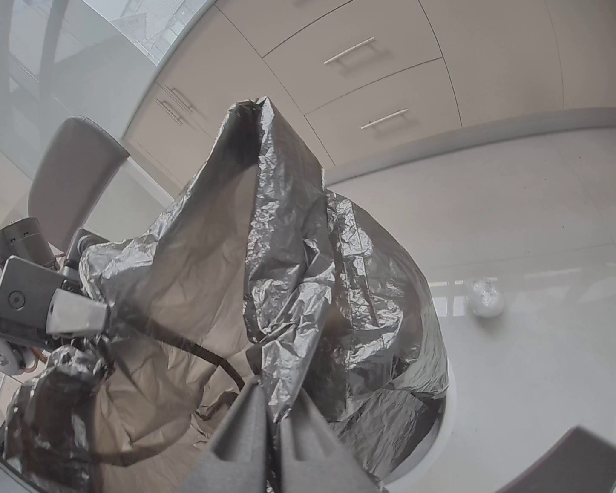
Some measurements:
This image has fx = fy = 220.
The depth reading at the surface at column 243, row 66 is 551 mm.
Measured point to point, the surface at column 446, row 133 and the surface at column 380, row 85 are 257 mm apart.
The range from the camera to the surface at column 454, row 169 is 656 mm.
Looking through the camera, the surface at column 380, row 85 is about 551 mm away.
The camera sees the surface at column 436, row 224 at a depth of 583 mm.
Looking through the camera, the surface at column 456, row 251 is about 508 mm away.
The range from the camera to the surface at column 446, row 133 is 617 mm.
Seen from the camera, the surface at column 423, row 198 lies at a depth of 658 mm.
